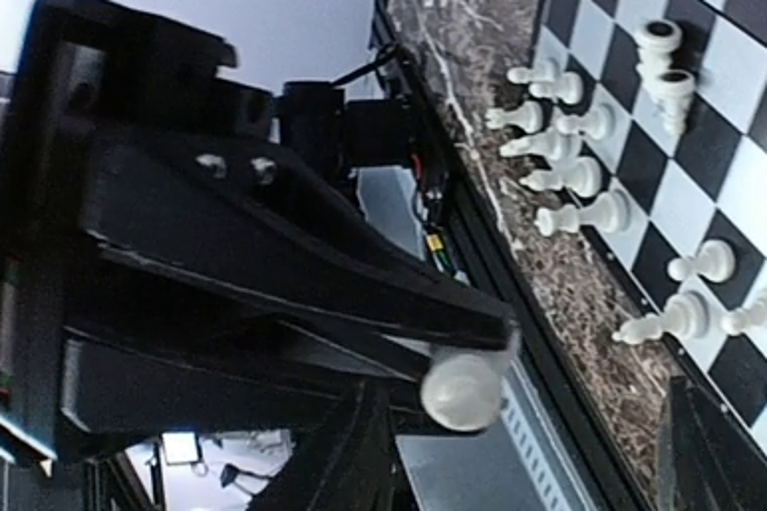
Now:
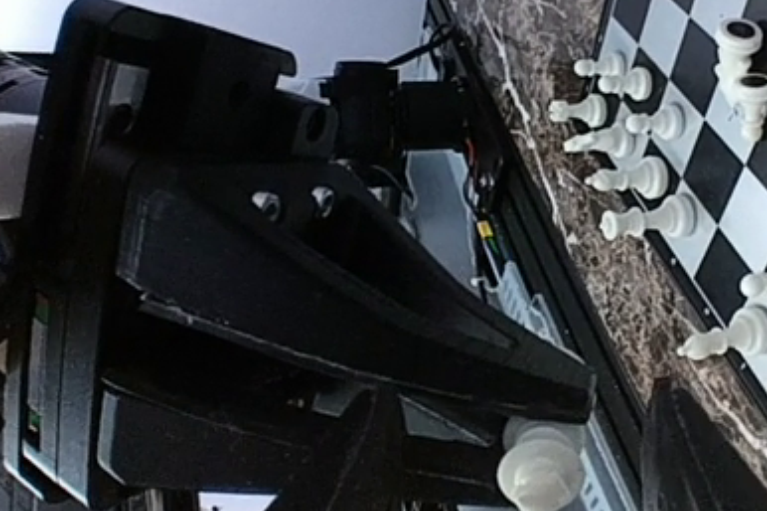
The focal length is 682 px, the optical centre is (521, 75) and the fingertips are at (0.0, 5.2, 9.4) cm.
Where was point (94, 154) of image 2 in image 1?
[58, 124]
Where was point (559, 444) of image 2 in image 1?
[478, 366]
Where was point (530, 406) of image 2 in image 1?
[452, 334]
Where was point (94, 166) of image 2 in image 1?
[58, 132]
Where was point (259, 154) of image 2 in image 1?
[205, 128]
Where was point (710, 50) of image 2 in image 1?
[632, 50]
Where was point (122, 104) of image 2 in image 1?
[82, 83]
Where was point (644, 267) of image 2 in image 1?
[586, 266]
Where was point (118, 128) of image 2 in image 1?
[79, 102]
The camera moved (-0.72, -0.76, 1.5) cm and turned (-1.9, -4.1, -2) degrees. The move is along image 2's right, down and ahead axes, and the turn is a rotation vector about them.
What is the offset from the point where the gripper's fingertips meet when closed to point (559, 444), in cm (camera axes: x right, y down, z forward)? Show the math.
Match in image 1: (478, 366)
Lens distortion: too large to triangulate
Estimated depth ≈ 9.3 cm
Right of the camera ≈ 0.6 cm
Down from the camera ≈ 5.6 cm
From the fingertips = (right, down, depth) − fingertips = (0.6, 5.6, 9.3) − (0.0, 5.2, 9.4) = (0.6, 0.4, -0.1) cm
Between the fingers? yes
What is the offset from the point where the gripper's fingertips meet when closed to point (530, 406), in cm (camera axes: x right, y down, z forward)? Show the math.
Match in image 1: (452, 334)
Lens distortion: too large to triangulate
Estimated depth ≈ 9.9 cm
Right of the camera ≈ 0.1 cm
Down from the camera ≈ 5.2 cm
From the fingertips = (right, down, depth) − fingertips = (0.1, 5.2, 9.9) − (0.0, 5.2, 9.4) = (0.1, 0.0, 0.5) cm
Between the fingers? yes
